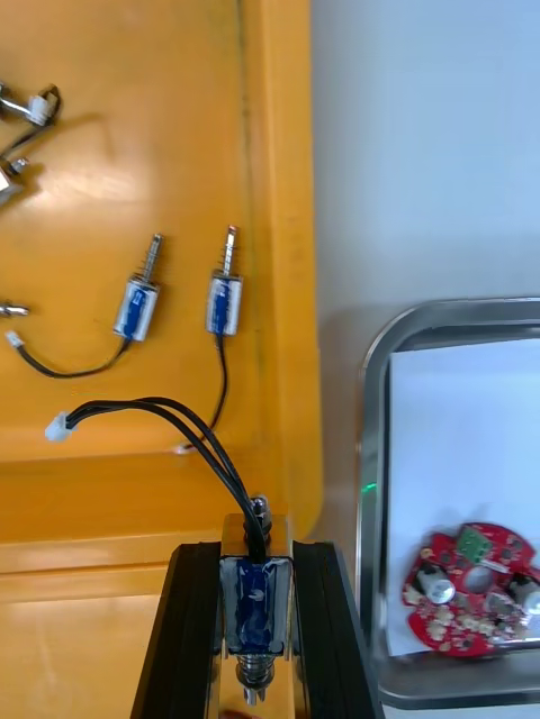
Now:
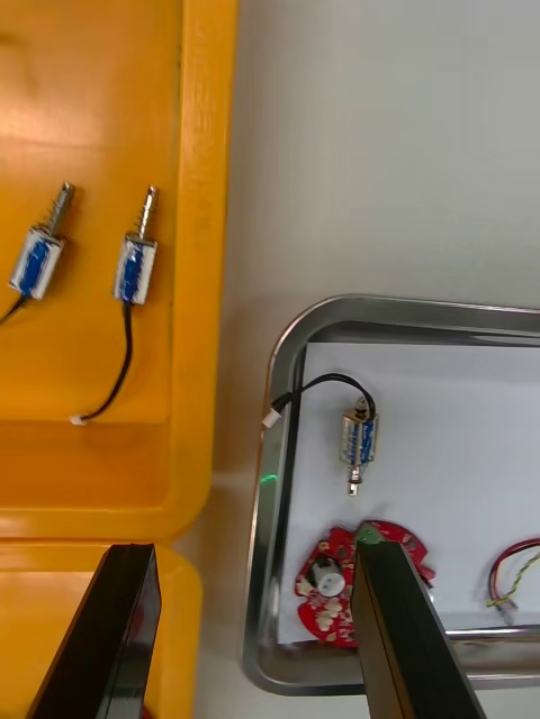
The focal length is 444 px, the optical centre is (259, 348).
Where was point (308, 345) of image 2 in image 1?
[393, 355]
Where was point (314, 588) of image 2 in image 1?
[423, 595]
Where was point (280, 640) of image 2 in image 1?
[392, 653]
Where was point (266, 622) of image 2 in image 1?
[375, 636]
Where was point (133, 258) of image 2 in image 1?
[222, 294]
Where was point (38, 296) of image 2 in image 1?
[140, 338]
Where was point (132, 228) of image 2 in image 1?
[217, 266]
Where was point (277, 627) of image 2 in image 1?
[387, 640]
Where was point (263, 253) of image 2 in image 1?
[339, 273]
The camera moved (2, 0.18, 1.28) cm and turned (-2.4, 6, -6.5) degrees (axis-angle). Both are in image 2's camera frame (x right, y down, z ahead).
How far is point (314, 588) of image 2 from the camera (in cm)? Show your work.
Same point in image 1: (423, 595)
Lens distortion: small
With the camera's turn undone = (423, 595) rotated by (2.4, -6, 6.5) degrees = (343, 578)
Disparity in x = 343 − 314 = 29 px
Pixels from centre = 343 − 259 = 84 px
Depth = (focal length × move right − pixels from centre × move ahead) / disparity = (444 × 2 − 84 × 1.28) / 29 = (888 − 107.52) / 29 = 780.48 / 29 = 26.9 cm
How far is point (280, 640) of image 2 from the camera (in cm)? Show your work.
Same point in image 1: (392, 653)
Lens distortion: small
With the camera's turn undone = (392, 653) rotated by (2.4, -6, 6.5) degrees = (308, 630)
Disparity in x = 308 − 280 = 28 px
Pixels from centre = 308 − 259 = 49 px
Depth = (focal length × move right − pixels from centre × move ahead) / disparity = (444 × 2 − 49 × 1.28) / 28 = (888 − 62.72) / 28 = 825.28 / 28 = 29.5 cm
